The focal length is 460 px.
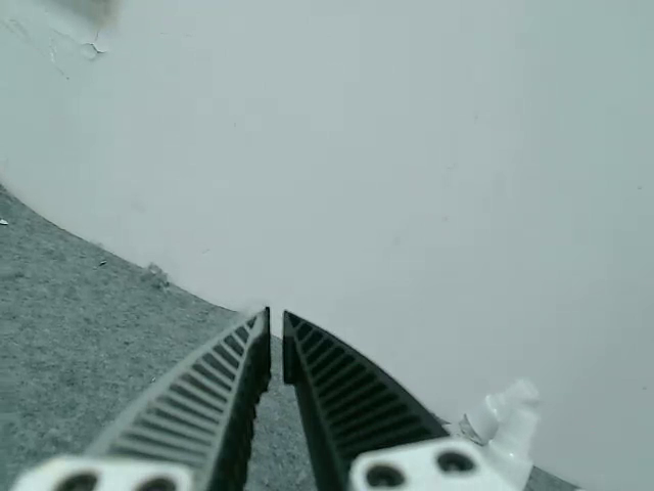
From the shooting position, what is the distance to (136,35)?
394mm

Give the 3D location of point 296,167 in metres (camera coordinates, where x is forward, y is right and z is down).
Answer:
(0.410, -0.018, -0.068)

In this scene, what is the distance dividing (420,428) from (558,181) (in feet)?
1.181

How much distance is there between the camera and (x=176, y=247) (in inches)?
17.65

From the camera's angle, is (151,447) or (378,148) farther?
(378,148)

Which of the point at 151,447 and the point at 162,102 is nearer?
the point at 151,447

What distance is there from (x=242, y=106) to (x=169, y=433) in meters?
0.352

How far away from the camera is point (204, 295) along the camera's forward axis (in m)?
0.458

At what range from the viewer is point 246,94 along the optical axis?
1.294 ft

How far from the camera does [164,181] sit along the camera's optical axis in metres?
0.430

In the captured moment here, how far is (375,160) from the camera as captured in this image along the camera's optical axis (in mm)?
398

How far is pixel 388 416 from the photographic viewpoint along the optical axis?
0.088 meters

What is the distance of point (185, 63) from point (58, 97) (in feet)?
0.416

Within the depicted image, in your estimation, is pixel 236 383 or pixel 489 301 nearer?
pixel 236 383

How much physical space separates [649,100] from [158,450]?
418 mm

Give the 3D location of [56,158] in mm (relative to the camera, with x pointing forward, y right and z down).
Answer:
(432, -242, -79)

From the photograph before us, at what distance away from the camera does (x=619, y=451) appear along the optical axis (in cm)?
44.5

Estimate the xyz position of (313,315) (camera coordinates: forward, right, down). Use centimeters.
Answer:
(45.8, -0.4, 7.2)

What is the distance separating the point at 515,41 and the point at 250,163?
0.234 m

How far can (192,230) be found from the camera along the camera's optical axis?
44.1cm

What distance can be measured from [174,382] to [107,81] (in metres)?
0.390
